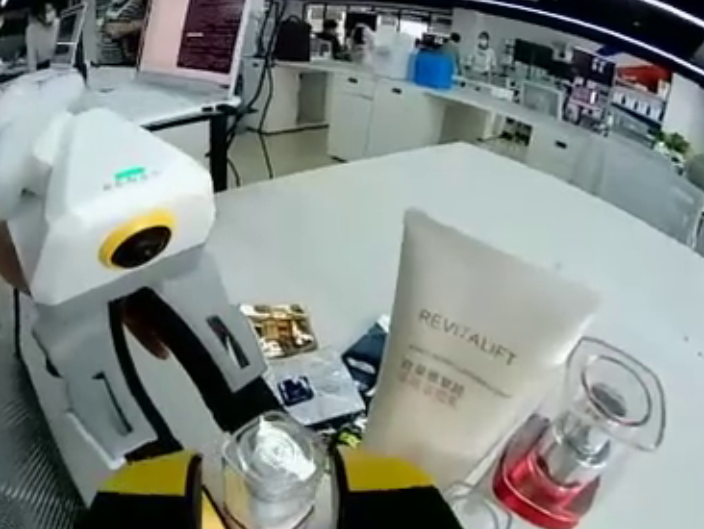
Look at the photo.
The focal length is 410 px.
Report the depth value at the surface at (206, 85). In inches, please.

Estimated at 21.3 inches.

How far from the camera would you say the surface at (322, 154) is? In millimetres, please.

Roughly 3213 millimetres from the viewpoint.

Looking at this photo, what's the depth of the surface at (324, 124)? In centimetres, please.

Roughly 379.2 centimetres from the viewpoint.

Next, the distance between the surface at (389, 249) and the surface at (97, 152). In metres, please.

Just about 0.411 metres.

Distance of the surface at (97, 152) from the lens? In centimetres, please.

10.2 centimetres or so.

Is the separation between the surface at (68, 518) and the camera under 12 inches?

Yes.

